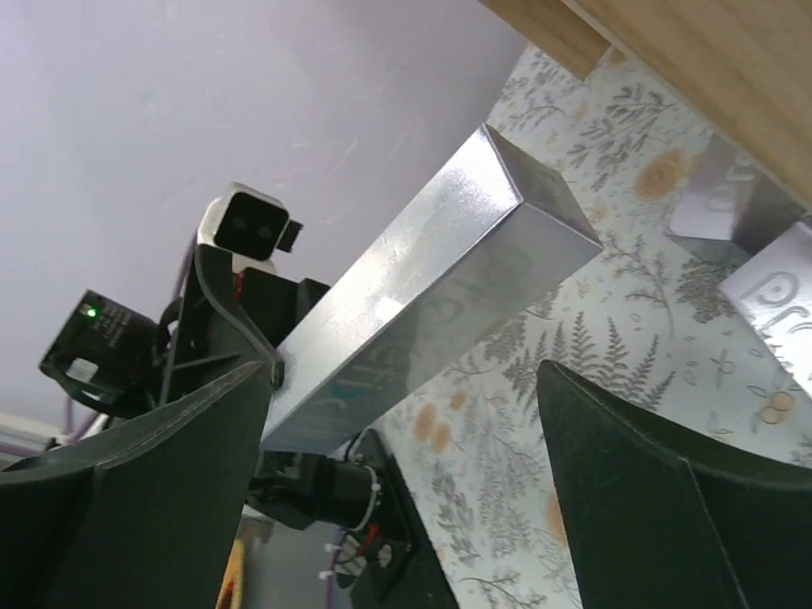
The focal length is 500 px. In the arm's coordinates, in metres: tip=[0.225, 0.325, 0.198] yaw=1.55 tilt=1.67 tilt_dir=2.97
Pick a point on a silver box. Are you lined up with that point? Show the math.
Silver box: at (495, 231)
Spot straight below the gripper: (771, 530)
Gap right in the picture ≈ 0.046 m, ignoring height (the point only appears left of the landing spot because of the viewpoint)
Gap up in the picture ≈ 0.019 m
Picture right, in the arm's axes = (cos(yaw), sin(yaw)) = (cos(1.55), sin(1.55)) = (0.021, 1.000)
Picture up, in the arm's axes = (-sin(yaw), cos(yaw)) = (-1.000, 0.021)
Move = gap right · picture right + gap up · picture up = 0.046 · (0.021, 1.000) + 0.019 · (-1.000, 0.021) = (-0.018, 0.046) m
Goal = tip + move = (0.225, 0.325) + (-0.018, 0.046) = (0.207, 0.371) m
Length of the move = √((-0.018)² + 0.046²) = 0.049 m
Lined up (within 0.02 m)? 0.049 ≥ 0.02, so no
